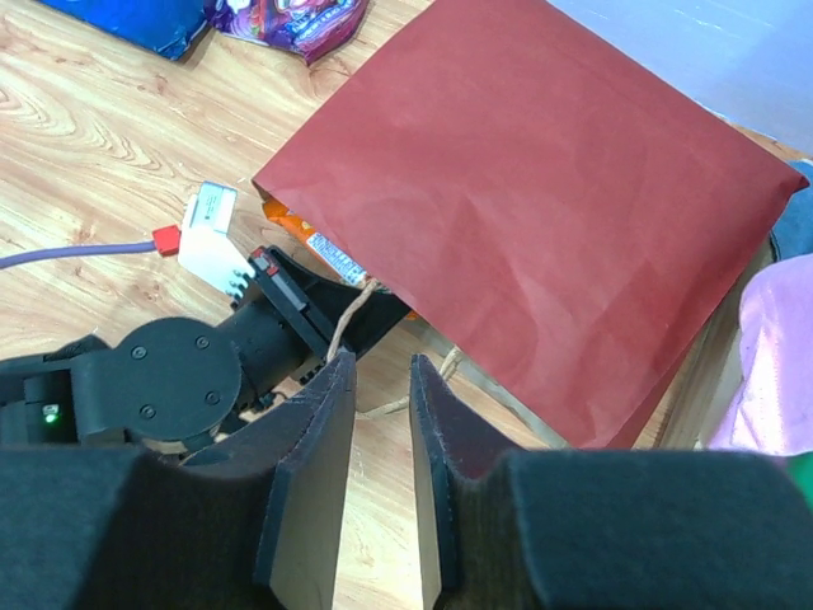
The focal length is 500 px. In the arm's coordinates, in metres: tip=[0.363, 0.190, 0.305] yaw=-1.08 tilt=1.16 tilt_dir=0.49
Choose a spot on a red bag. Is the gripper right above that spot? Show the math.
Red bag: pixel (557, 209)
Going straight down, the gripper lands at: (389, 421)
Error right in the picture ~ 0.112 m
Error up in the picture ~ 0.133 m
Picture right, in the arm's axes = (cos(yaw), sin(yaw)) = (cos(-1.08), sin(-1.08)) = (0.471, -0.882)
Picture up, in the arm's axes = (-sin(yaw), cos(yaw)) = (0.882, 0.471)
Move = error right * picture right + error up * picture up = 0.112 * (0.471, -0.882) + 0.133 * (0.882, 0.471) = (0.170, -0.036) m
Target = tip + move = (0.363, 0.190) + (0.170, -0.036) = (0.533, 0.154) m
Length of the move = sqrt(0.170**2 + (-0.036)**2) = 0.174 m
Lined up (within 0.02 m)? 0.174 >= 0.02, so no
